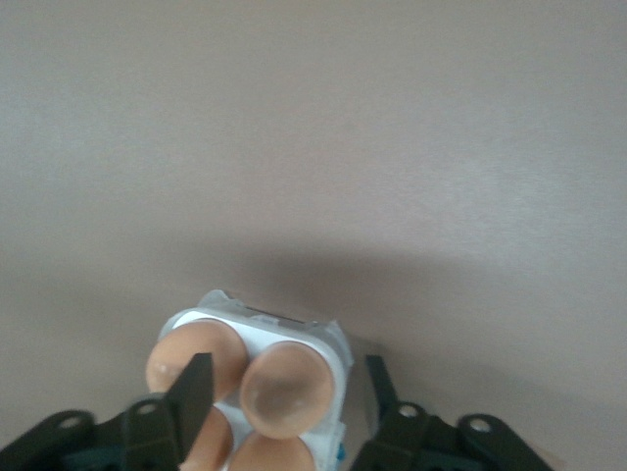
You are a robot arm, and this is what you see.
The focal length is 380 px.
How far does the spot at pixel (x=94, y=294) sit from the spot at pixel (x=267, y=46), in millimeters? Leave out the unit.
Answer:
195
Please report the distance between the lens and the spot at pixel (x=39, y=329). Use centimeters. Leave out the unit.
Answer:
26.2
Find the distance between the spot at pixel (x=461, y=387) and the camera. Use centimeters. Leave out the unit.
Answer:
19.9
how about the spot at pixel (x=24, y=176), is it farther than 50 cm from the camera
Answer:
nope
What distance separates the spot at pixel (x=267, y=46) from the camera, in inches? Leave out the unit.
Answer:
8.8
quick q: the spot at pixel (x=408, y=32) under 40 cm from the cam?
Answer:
yep
